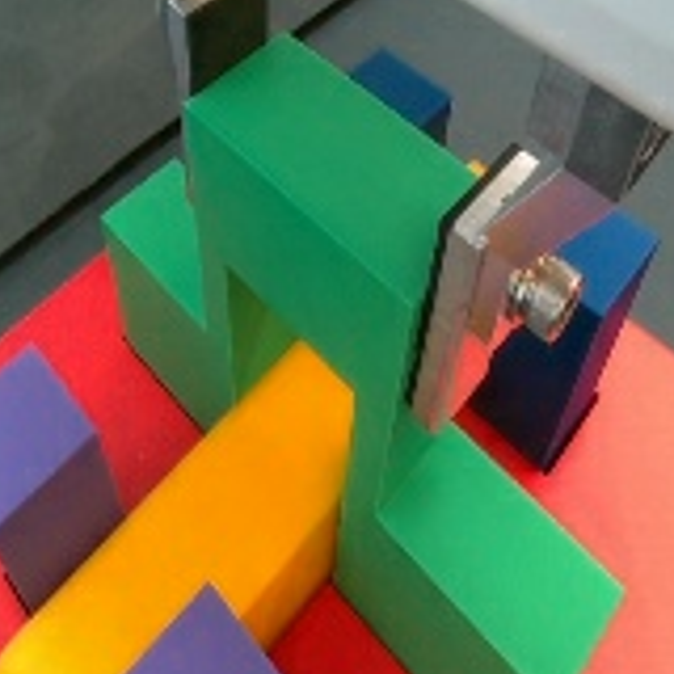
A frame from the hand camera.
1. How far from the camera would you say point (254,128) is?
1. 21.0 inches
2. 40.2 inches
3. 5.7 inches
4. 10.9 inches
3. 5.7 inches
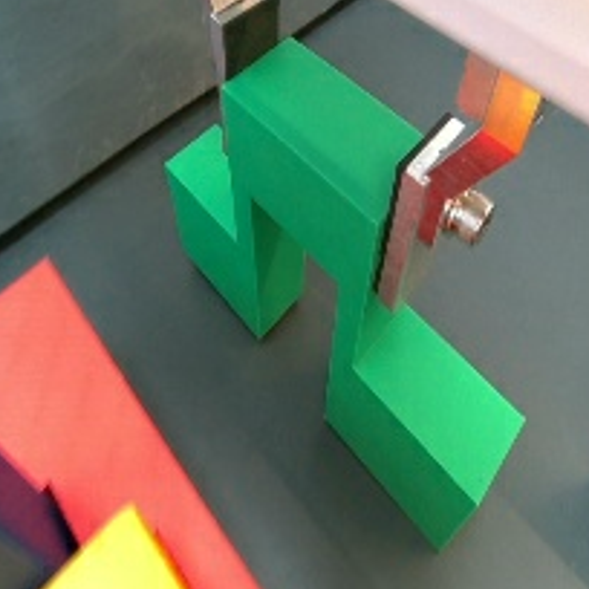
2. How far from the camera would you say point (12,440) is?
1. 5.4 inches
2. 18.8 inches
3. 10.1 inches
1. 5.4 inches
